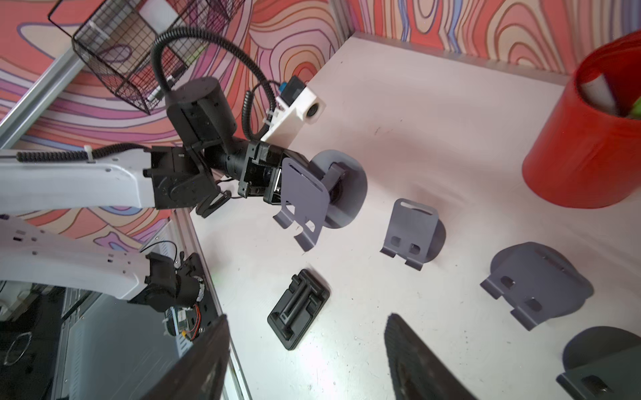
- What depth does the camera see the spot at x=564, y=108 at? (Unit: mm) No need to be exact.
- 228 millimetres
- Estimate the depth separation of the spot at x=242, y=346 relative to the spot at x=569, y=196. (Unit: mm) No need to be exact.
- 147 millimetres
- Which of the spot at x=555, y=320 and the spot at x=95, y=381 is at the greater distance from the camera?
- the spot at x=95, y=381
- How far does the spot at x=338, y=330 lie from the point of view of this shot? (Unit: mm) No need to be exact.
- 368 millimetres
- What is the distance between the camera and the spot at x=84, y=359? (Unit: mm) No need to be exact.
- 625 millimetres
- Please estimate how far the spot at x=95, y=381 lies from the spot at x=84, y=359. (Unit: mm) No need to be exact.
- 101 millimetres
- Calculate the distance from the spot at x=338, y=330 to the spot at x=555, y=320. (Unit: mm) No need to be exact.
- 273 millimetres
